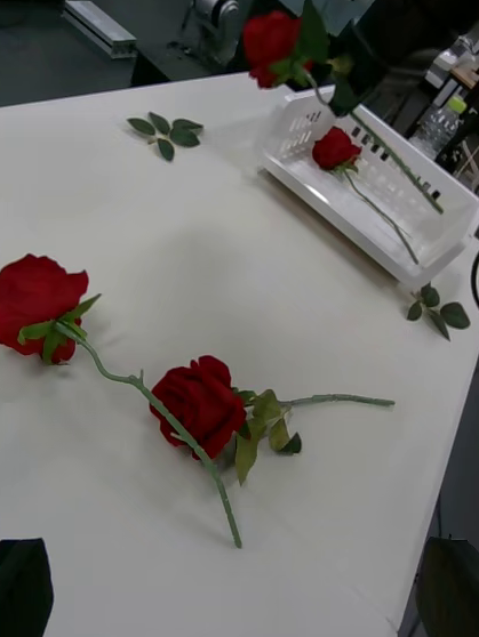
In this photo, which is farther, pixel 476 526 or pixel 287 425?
pixel 476 526

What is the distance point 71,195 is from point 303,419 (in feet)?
1.246

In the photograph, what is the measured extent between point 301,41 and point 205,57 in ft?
7.302

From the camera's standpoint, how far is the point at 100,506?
343mm

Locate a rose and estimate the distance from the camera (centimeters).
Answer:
(335, 148), 82.3 centimeters

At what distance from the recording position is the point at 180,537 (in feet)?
1.163

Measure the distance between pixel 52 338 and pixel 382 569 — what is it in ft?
1.206

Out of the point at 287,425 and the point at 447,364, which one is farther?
the point at 447,364

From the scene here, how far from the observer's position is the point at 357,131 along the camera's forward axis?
890 millimetres

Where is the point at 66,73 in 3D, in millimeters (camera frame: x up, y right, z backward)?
(1168, -821, -2137)

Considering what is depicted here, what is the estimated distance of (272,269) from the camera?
622 millimetres

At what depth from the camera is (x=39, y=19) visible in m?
2.340

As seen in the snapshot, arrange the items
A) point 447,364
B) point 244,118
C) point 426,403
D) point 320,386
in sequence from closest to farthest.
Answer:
1. point 320,386
2. point 426,403
3. point 447,364
4. point 244,118

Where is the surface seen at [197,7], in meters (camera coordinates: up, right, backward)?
(1.326, -0.180, -1.920)

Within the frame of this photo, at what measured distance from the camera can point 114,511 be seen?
345 millimetres

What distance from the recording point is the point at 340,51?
457 millimetres

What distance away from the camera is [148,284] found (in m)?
0.507

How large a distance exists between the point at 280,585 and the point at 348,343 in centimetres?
31.8
